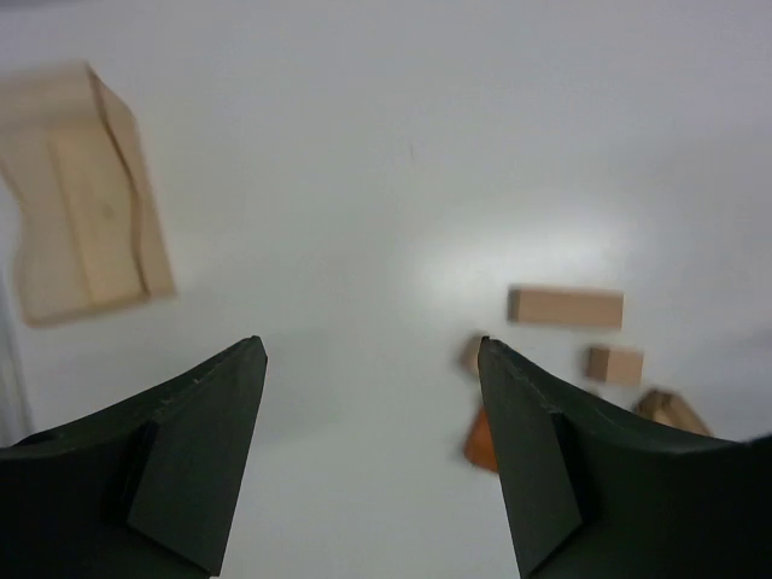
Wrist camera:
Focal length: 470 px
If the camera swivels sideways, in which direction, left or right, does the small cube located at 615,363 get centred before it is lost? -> Right
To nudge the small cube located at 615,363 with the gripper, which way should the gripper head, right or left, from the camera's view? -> Right
